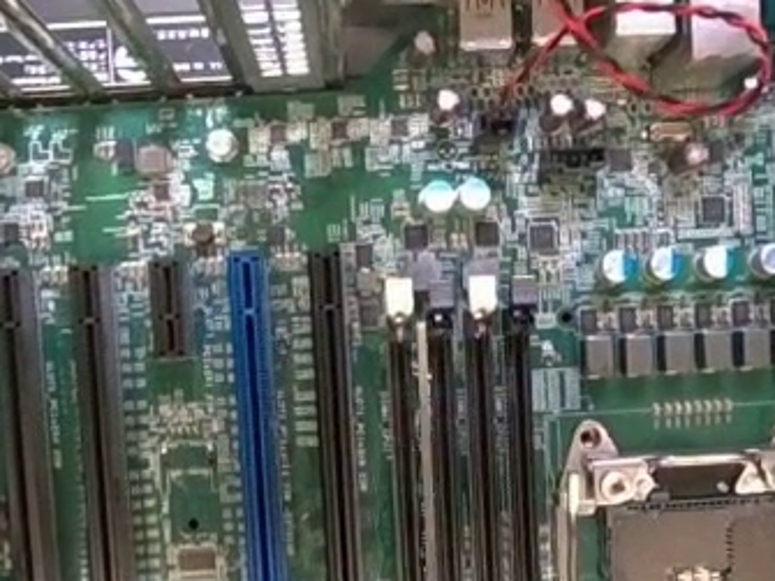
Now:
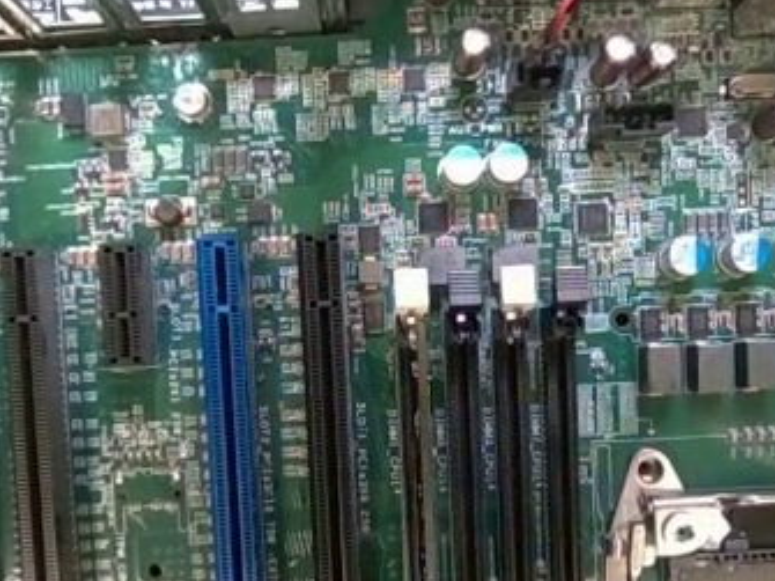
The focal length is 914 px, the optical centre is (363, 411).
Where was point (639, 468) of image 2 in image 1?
[582, 437]
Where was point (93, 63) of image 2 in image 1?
[141, 114]
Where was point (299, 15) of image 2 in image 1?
[308, 76]
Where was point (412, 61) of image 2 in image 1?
[398, 112]
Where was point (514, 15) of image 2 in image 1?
[478, 75]
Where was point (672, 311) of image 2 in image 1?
[606, 310]
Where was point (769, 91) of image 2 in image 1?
[681, 135]
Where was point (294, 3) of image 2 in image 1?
[305, 68]
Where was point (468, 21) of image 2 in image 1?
[442, 81]
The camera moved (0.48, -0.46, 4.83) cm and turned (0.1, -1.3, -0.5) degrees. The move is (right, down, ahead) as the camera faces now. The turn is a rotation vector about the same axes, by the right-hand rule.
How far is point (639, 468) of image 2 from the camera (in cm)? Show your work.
Same point in image 1: (582, 437)
Lens distortion: small
Corrected for the turn = (582, 437) rotated by (-0.1, 1.3, 0.5) degrees = (604, 441)
Shift in x = 604 - 639 = -35 px
Pixels from centre = 604 - 363 = 241 px
Depth = (focal length · move right - pixels from centre · move ahead) / shift = (914 · 0.48 - 241 · 4.83) / (-35) = (438.72 - 1164.03) / (-35) = -725.31 / (-35) = 20.7 cm
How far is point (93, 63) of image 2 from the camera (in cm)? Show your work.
Same point in image 1: (141, 114)
Lens distortion: small
Corrected for the turn = (141, 114) rotated by (-0.1, 1.3, 0.5) degrees = (166, 115)
Shift in x = 166 - 93 = 73 px
Pixels from centre = 166 - 363 = -197 px
Depth = (focal length · move right - pixels from centre · move ahead) / shift = (914 · 0.48 - (-197) · 4.83) / 73 = (438.72 - (-951.51)) / 73 = 1390.23 / 73 = 19.0 cm
